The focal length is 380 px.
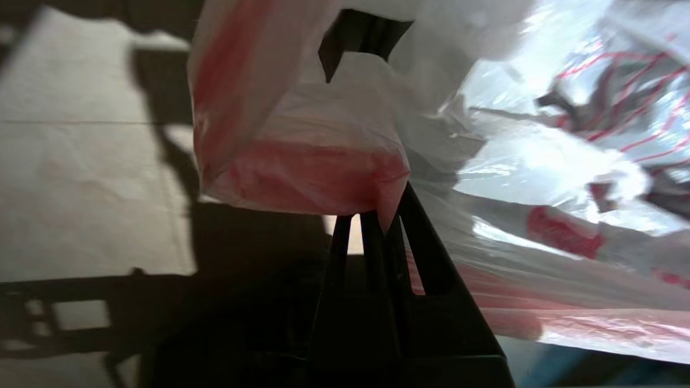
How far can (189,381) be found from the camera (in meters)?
0.468

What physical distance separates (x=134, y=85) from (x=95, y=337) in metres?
0.449

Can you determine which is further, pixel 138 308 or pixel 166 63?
pixel 138 308

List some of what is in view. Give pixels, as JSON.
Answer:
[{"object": "red hem", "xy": [312, 175]}]

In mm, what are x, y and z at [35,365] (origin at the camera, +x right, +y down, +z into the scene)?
(-520, 289, 621)

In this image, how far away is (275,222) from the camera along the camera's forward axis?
1.751 ft

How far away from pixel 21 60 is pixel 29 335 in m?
0.451

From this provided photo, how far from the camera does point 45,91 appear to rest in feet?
1.242

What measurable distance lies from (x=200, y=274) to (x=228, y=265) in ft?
0.146

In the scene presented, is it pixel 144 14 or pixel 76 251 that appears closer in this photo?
pixel 144 14

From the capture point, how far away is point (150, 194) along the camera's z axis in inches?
18.49

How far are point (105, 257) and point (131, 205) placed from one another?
10.3 cm

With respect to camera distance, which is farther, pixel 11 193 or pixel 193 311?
pixel 193 311

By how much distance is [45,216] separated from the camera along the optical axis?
1.514 feet

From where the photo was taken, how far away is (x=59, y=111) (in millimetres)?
392

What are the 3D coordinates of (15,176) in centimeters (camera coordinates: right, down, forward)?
(-37.7, -2.0, 42.5)

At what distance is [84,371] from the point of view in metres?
0.651

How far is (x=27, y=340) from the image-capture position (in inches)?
23.00
